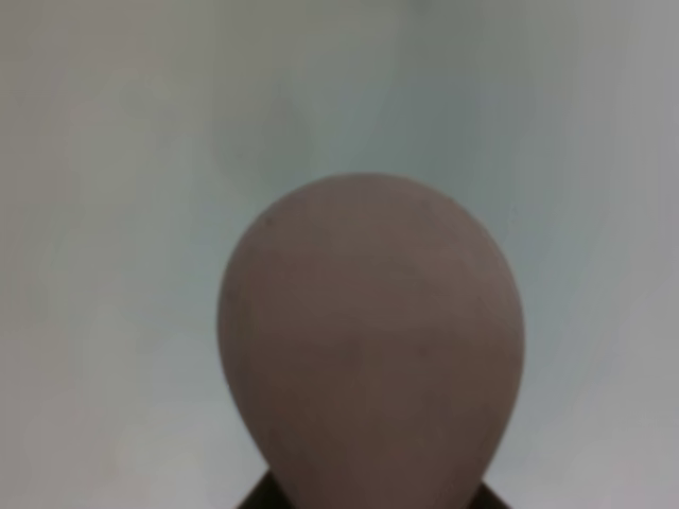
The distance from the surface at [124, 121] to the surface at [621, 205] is 8 inches.
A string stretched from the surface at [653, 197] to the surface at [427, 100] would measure 4 inches.
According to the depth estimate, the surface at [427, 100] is 10 inches from the camera.
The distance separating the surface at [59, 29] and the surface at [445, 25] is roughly 6 inches.
